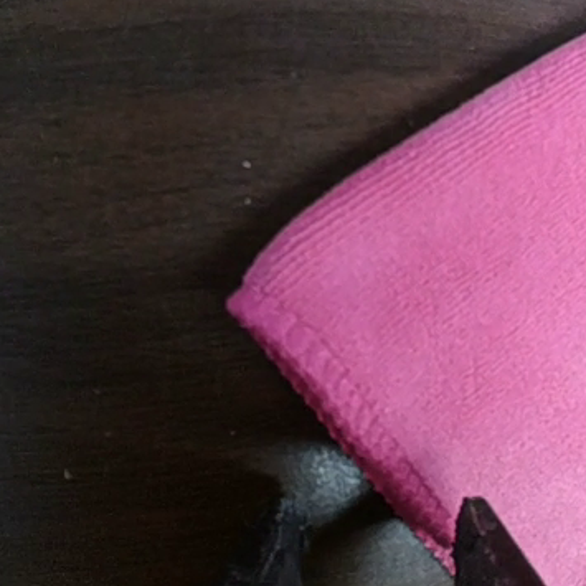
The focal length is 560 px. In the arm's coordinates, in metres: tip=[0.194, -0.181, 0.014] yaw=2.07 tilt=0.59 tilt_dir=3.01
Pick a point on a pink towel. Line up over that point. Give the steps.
Pink towel: pixel (563, 311)
Spot straight below the gripper: (362, 507)
Error right in the picture ≈ 0.043 m
Error up in the picture ≈ 0.038 m
Picture right, in the arm's axes = (cos(yaw), sin(yaw)) = (cos(2.07), sin(2.07)) = (-0.479, 0.878)
Picture up, in the arm's axes = (-sin(yaw), cos(yaw)) = (-0.878, -0.479)
Move = error right * picture right + error up * picture up = 0.043 * (-0.479, 0.878) + 0.038 * (-0.878, -0.479) = (-0.054, 0.020) m
Target = tip + move = (0.194, -0.181) + (-0.054, 0.020) = (0.140, -0.161) m
Length of the move = sqrt((-0.054)^2 + 0.020^2) = 0.058 m
Lined up already (within 0.02 m)? 0.058 >= 0.02, so no
